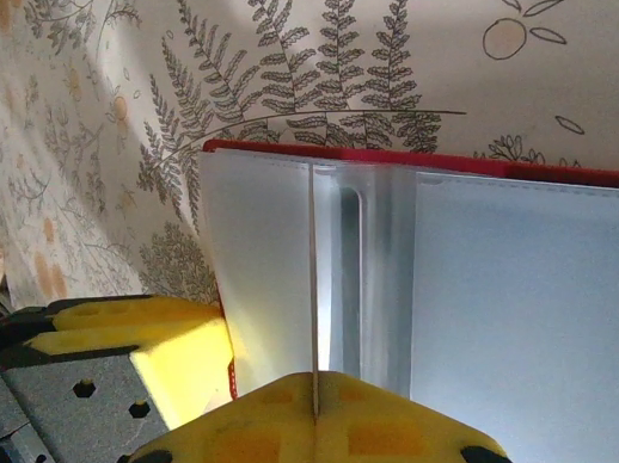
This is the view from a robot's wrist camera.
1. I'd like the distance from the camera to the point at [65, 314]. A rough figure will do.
Approximately 17 cm.
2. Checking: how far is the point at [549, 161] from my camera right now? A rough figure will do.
The depth is 9 cm.
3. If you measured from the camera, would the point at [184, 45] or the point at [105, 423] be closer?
Going with the point at [105, 423].
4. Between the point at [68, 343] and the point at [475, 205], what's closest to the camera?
That would be the point at [475, 205].
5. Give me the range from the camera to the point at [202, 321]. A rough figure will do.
That's 17 cm.
